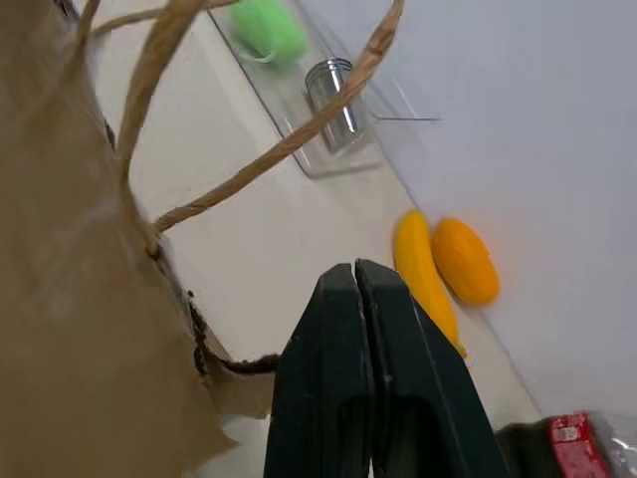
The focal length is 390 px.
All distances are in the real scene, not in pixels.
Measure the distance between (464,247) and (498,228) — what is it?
0.048 meters

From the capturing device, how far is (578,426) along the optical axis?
1.054 ft

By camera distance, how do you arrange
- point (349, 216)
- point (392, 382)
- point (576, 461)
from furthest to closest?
1. point (349, 216)
2. point (576, 461)
3. point (392, 382)

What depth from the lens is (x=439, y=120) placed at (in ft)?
1.595

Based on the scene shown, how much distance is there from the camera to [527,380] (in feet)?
1.603

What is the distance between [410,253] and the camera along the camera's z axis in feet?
1.400

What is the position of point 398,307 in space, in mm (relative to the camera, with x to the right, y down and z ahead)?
(16, 12, 73)

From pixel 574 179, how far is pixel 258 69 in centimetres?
36.5

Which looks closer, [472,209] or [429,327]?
[429,327]

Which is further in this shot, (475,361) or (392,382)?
(475,361)

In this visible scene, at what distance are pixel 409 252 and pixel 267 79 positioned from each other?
248 mm

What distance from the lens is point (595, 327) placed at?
433 mm

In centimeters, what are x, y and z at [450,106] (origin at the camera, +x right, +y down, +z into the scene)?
(16.5, -16.3, 47.4)

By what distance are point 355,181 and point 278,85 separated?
0.143 m

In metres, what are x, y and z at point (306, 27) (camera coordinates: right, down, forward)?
(-0.011, -0.288, 0.528)

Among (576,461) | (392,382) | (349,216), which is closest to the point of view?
(392,382)

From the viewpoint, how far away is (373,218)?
46.6 centimetres

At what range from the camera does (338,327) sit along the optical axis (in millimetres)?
69

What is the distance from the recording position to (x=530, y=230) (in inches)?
17.80

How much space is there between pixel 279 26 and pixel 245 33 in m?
0.038

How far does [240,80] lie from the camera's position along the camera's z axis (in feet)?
1.364

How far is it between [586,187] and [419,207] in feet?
0.613
